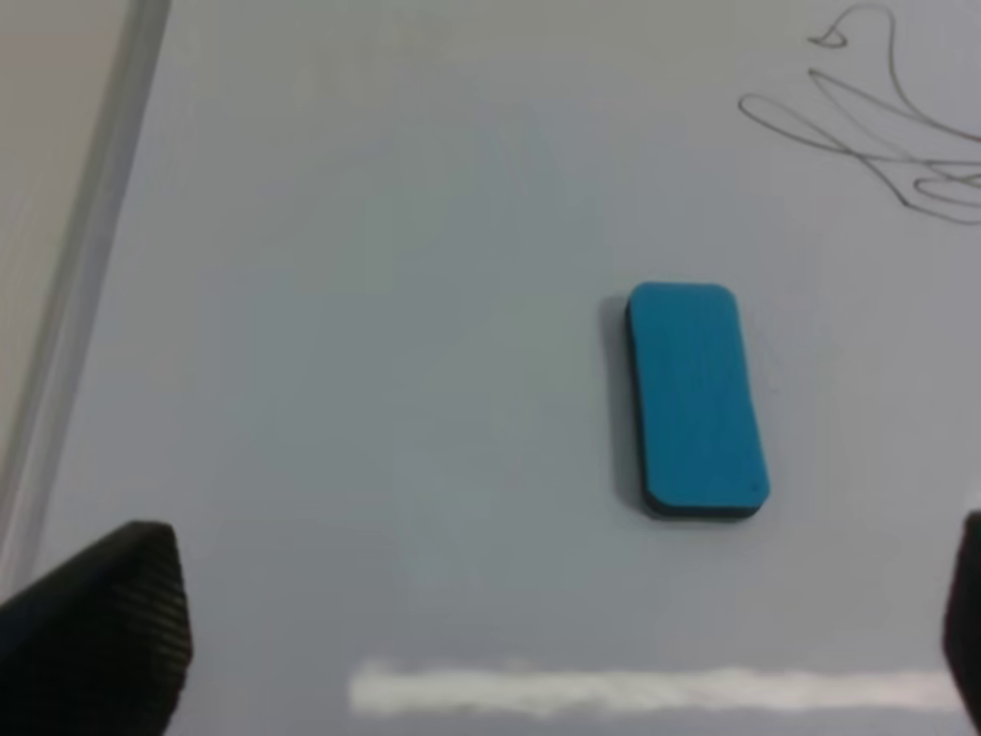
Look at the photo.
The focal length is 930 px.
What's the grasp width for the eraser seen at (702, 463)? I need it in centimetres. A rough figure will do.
Just about 5 centimetres.

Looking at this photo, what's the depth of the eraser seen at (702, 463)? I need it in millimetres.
Roughly 393 millimetres from the viewpoint.

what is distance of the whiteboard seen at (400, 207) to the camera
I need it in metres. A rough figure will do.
Looks like 0.47 metres.

